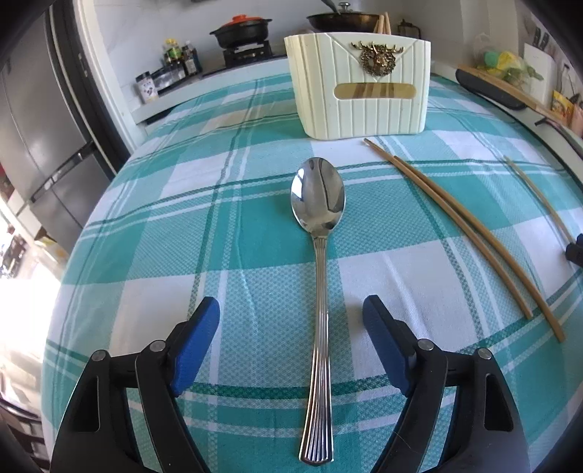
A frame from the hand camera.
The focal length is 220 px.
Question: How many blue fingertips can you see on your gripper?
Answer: Two blue fingertips

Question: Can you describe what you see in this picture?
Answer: A metal spoon and some thin wooden sticks are on a teal and white checked tablecloth in a kitchen, with a cream holder behind them and black pans in the background.

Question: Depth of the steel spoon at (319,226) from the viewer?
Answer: 15.2 centimetres

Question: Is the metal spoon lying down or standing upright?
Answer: The metal spoon is lying down on the tablecloth.

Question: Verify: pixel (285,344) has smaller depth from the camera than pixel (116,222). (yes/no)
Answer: yes

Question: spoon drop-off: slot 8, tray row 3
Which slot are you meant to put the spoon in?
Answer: Slot 8

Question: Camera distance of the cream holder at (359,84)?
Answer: 18.2 centimetres

